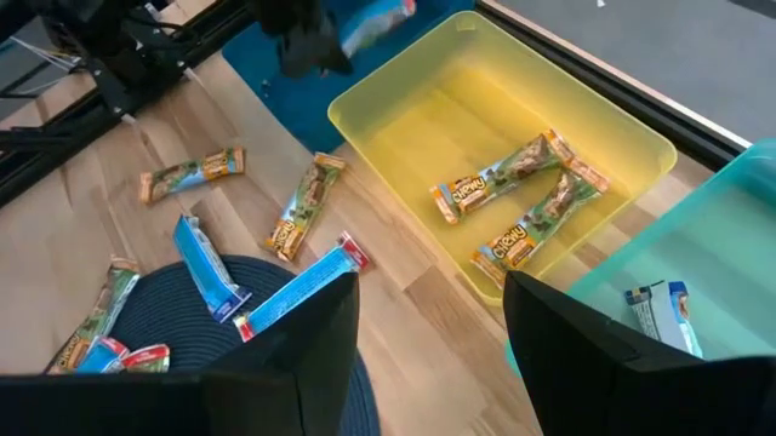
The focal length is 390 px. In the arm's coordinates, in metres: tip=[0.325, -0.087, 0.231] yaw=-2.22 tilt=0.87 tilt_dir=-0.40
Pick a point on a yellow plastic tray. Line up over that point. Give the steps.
Yellow plastic tray: pixel (454, 104)
Spot straight below the gripper: (492, 372)
Offset right in the image ≈ -0.010 m
Offset up in the image ≈ 0.279 m
Image right, in the arm's axes = (cos(yaw), sin(yaw)) = (cos(-2.22), sin(-2.22)) = (-0.605, -0.797)
Image up, in the arm's axes = (-sin(yaw), cos(yaw)) = (0.797, -0.605)
Move = offset right × image right + offset up × image up = -0.010 × (-0.605, -0.797) + 0.279 × (0.797, -0.605) = (0.228, -0.161) m
Target = tip + move = (0.325, -0.087) + (0.228, -0.161) = (0.553, -0.248) m
Length of the move = √(0.228² + (-0.161)²) = 0.279 m
Already lined up (within 0.02 m)? 0.279 ≥ 0.02, so no
